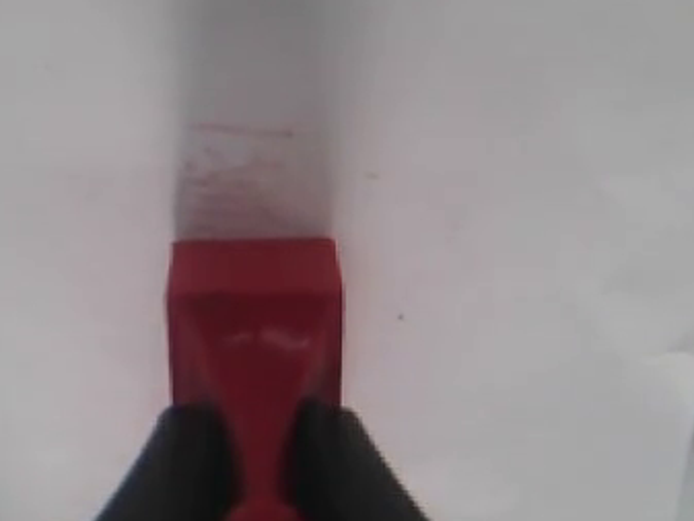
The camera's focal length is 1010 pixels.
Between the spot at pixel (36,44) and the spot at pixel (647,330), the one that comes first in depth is the spot at pixel (36,44).
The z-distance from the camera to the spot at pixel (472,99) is twelve centimetres.
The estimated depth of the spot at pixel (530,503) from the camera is fourteen centimetres.
